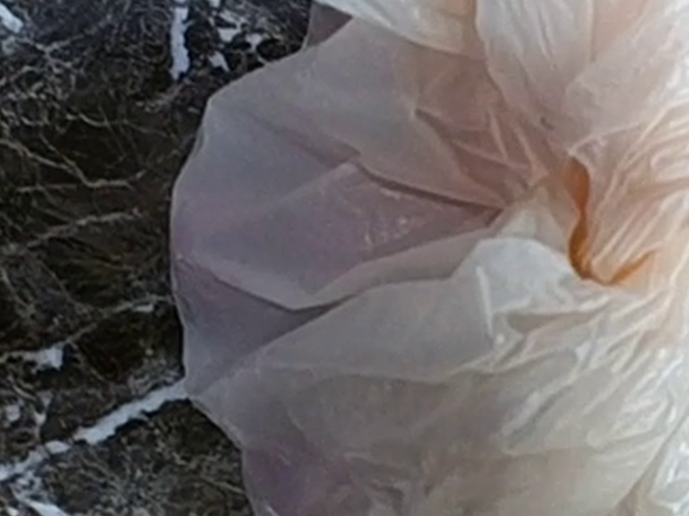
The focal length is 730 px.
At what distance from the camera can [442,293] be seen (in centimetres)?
9.0

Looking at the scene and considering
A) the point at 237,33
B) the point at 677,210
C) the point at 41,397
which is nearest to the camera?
the point at 677,210

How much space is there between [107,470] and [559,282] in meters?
0.16

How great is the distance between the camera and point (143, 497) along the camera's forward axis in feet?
0.66

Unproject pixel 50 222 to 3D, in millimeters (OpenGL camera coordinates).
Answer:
(-86, 9, -203)

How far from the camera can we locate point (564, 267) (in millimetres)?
86

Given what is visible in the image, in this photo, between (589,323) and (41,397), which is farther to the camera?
(41,397)

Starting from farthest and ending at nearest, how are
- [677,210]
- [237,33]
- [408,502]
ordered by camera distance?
[237,33] → [408,502] → [677,210]

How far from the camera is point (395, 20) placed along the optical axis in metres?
0.10

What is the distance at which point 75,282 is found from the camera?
204 mm

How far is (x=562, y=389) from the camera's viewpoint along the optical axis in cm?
8.5

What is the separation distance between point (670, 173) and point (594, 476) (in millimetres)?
39

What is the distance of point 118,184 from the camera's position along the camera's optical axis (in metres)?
0.21

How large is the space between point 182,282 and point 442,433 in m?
0.11

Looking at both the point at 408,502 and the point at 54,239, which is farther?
the point at 54,239

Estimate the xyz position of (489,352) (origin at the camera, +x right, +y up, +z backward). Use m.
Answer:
(0.017, -0.011, -0.086)

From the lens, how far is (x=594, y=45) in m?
0.09

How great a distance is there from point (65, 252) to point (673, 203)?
17.3cm

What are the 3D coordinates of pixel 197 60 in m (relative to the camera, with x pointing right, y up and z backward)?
(-0.049, 0.064, -0.231)

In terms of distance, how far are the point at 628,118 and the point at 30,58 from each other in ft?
0.61

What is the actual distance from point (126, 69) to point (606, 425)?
7.38 inches

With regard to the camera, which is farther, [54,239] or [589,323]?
[54,239]

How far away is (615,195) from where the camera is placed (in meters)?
0.09
